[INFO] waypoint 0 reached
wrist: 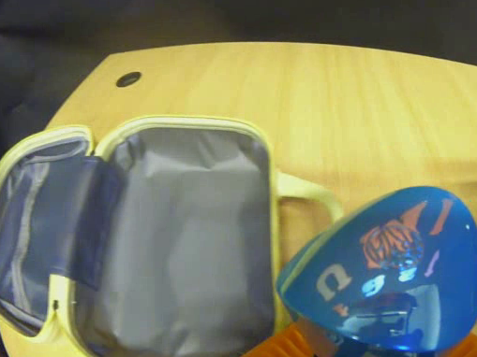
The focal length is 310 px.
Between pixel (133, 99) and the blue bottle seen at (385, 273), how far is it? 55 centimetres
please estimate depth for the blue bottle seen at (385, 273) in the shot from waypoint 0 7 centimetres
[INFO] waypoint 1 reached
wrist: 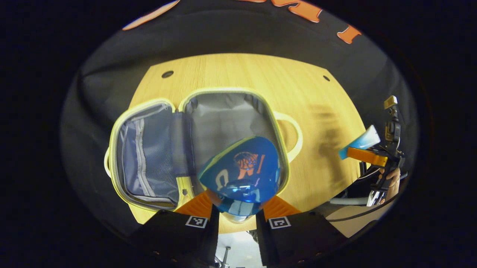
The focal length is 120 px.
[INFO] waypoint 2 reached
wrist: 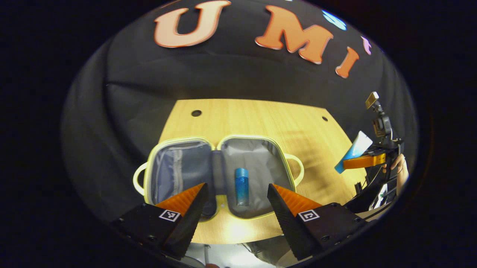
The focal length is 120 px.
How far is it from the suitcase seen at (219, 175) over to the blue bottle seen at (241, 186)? 7 centimetres
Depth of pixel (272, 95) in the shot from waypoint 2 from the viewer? 61 centimetres
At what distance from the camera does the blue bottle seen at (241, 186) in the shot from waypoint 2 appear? 30 centimetres
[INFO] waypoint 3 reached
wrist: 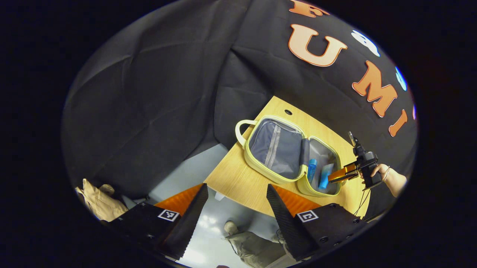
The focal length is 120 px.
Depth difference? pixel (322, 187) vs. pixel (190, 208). 23 centimetres
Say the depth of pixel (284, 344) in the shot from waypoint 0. 10 centimetres
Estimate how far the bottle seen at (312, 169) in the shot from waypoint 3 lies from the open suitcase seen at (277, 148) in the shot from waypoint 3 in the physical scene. 16 centimetres
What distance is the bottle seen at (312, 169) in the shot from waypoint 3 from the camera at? 35 centimetres
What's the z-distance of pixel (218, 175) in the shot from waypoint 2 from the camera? 28 centimetres
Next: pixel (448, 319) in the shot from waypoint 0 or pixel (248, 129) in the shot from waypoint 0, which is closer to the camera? Pixel (448, 319) in the shot from waypoint 0
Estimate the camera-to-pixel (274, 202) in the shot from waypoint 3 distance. 11 centimetres
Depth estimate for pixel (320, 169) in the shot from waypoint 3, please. 40 centimetres
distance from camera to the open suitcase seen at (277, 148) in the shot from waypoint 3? 42 centimetres
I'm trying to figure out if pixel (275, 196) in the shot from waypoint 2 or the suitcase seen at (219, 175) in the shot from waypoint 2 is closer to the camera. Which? Pixel (275, 196) in the shot from waypoint 2
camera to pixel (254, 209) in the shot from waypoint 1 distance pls 7 centimetres
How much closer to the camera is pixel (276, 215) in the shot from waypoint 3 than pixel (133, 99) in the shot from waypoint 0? 43 centimetres
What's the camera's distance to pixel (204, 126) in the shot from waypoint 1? 30 centimetres
